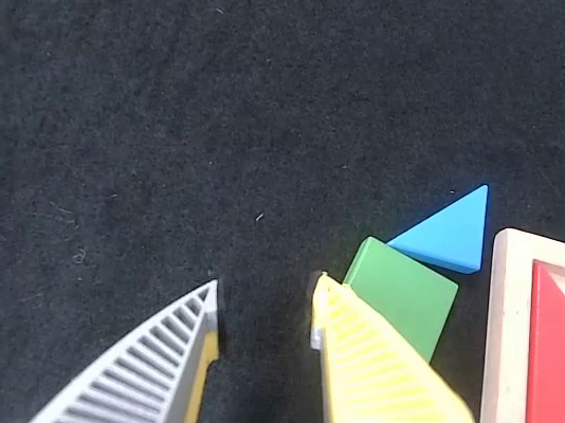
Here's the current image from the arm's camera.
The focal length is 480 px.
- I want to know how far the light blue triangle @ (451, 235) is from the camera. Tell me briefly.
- About 18cm from the camera.
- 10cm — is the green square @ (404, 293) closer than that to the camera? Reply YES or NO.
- NO.
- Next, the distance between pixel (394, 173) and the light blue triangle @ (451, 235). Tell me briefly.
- It comes to 3cm.
